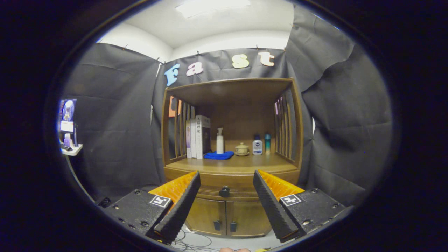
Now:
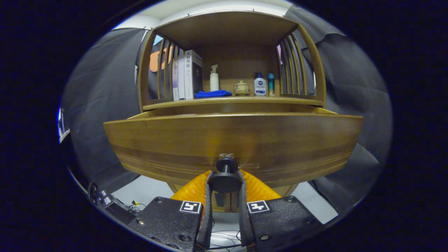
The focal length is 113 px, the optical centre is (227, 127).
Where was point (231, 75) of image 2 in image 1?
[234, 134]
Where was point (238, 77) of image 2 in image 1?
[239, 139]
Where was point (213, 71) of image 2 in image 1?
[219, 133]
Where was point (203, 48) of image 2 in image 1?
[211, 106]
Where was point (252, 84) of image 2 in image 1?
[251, 145]
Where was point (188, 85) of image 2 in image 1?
[199, 147]
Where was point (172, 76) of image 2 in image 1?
[186, 136]
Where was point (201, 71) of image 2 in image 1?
[210, 132]
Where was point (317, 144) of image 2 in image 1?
hidden
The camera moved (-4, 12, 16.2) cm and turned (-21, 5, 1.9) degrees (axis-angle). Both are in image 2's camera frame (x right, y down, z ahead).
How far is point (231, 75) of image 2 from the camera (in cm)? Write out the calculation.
Match in image 1: (234, 134)
Lens distortion: too large to triangulate
Depth ≈ 54.1 cm
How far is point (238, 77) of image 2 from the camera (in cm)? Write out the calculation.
Match in image 1: (239, 139)
Lens distortion: too large to triangulate
Depth ≈ 54.3 cm
